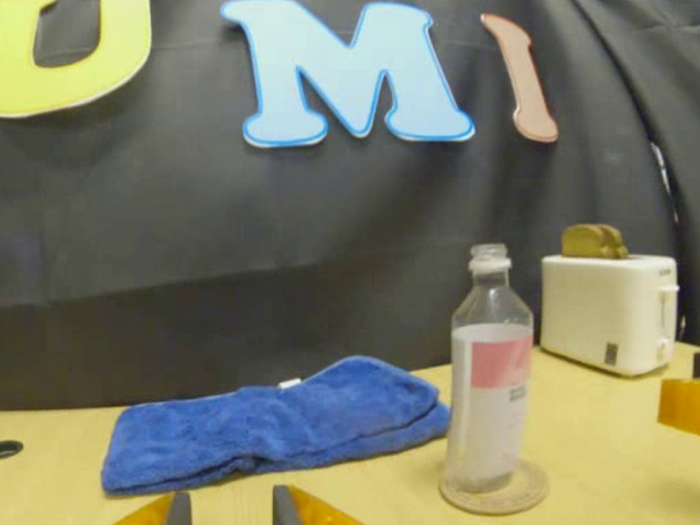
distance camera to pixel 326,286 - 643 mm.
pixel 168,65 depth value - 564 mm.
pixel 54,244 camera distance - 496 mm.
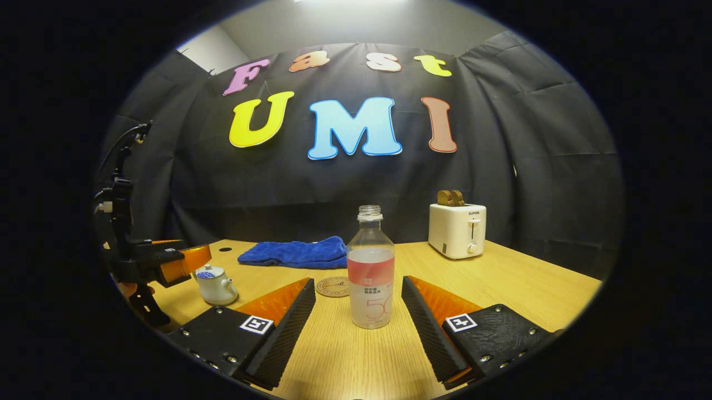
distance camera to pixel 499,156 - 607 mm.
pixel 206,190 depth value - 653 mm.
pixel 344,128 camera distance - 639 mm.
